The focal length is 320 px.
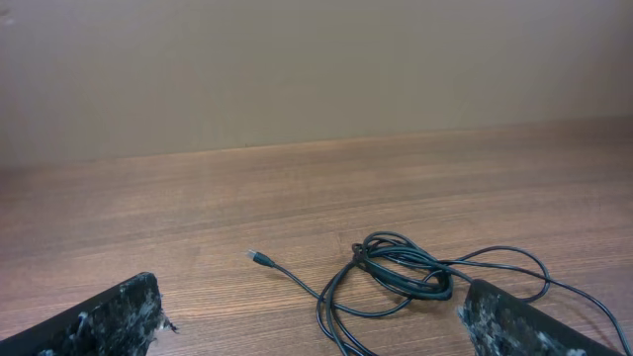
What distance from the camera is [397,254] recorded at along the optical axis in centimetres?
33.9

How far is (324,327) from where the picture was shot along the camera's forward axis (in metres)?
0.275

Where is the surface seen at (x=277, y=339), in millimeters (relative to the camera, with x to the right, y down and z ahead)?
(-33, 135, 269)

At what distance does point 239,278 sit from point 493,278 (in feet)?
0.838

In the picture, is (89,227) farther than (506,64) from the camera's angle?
No

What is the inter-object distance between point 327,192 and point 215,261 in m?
0.187

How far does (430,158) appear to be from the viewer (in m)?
0.549

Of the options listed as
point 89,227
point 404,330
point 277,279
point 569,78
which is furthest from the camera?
point 569,78

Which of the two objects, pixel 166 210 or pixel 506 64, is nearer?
pixel 166 210

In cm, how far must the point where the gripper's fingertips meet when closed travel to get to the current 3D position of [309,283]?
23.6

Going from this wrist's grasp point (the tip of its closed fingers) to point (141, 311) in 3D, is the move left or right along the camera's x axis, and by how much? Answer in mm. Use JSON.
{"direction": "left", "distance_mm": 46}

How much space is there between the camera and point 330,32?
540mm

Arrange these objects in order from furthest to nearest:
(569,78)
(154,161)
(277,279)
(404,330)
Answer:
(569,78)
(154,161)
(277,279)
(404,330)

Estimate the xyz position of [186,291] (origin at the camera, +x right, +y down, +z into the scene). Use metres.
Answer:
(-0.129, 0.111, 0.316)

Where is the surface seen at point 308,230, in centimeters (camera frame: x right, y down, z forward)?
(-1.1, 6.3, 39.2)

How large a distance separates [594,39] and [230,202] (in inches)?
28.77

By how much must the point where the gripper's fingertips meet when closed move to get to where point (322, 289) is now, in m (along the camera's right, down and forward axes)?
(0.007, 0.074, 0.218)

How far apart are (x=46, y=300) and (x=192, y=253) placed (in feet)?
0.454

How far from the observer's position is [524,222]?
0.393 m

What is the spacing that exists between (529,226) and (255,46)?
18.94 inches

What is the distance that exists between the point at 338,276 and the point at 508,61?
550mm

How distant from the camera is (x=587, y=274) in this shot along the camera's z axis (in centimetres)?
31.7

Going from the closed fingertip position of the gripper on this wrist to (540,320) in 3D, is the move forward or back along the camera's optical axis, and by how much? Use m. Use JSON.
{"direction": "back", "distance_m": 0.028}

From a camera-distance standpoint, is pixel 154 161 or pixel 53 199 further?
pixel 154 161

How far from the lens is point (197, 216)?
42.6cm

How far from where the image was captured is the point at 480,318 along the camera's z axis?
0.288ft

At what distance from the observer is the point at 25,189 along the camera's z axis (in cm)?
50.1
